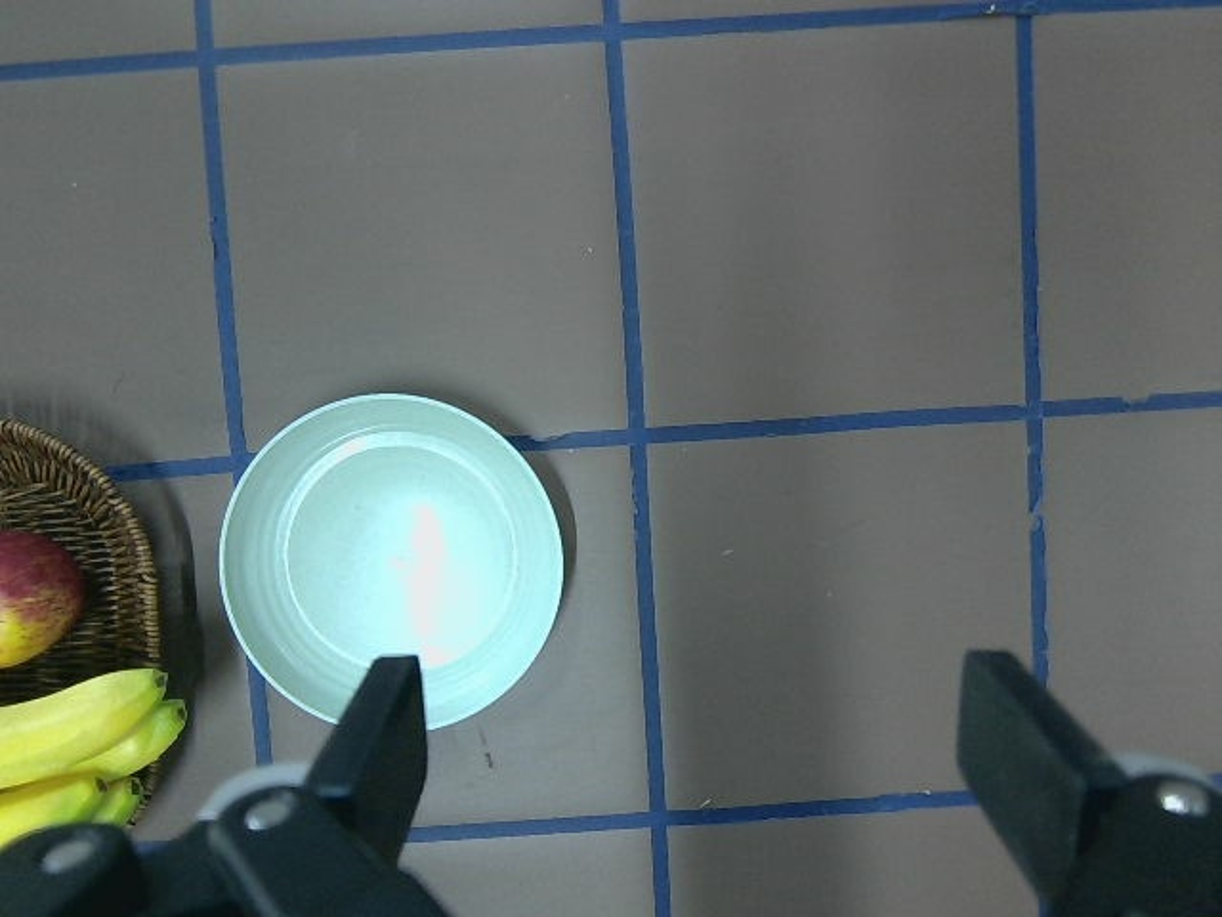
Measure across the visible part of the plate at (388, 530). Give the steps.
True size ≈ 19.5 cm
Edges: (220, 549), (561, 569)
Size in pixels = √((561 − 220)² + (569 − 549)²) = 342 px
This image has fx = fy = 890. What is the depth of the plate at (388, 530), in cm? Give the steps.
Depth = focal length × true size ÷ size in pixels = 890 × 19.5 ÷ 342 = 50.7 cm
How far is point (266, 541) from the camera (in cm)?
52.2
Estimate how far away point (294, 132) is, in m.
0.522
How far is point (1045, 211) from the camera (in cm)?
52.9
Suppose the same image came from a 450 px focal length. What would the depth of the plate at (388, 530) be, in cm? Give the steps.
Depth = focal length × true size ÷ size in pixels = 450 × 19.5 ÷ 342 = 25.7 cm
